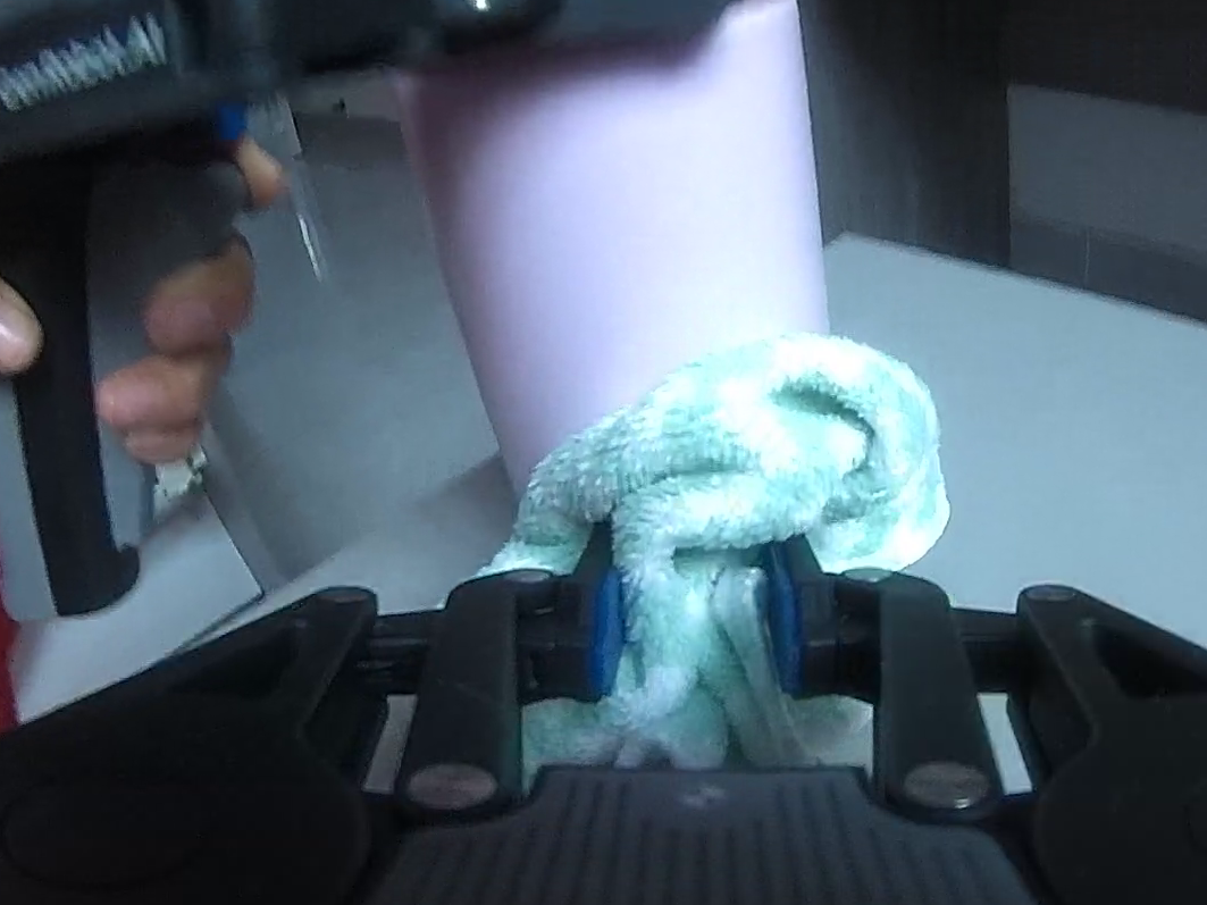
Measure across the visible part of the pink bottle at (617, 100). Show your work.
Actual span ≈ 7.3 cm
Edges: (405, 131), (802, 74)
Span in pixels = √((802 - 405)² + (131 - 74)²) = 401 px
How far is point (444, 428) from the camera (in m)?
1.452
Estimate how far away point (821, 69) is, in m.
0.941
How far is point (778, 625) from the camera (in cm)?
10.5
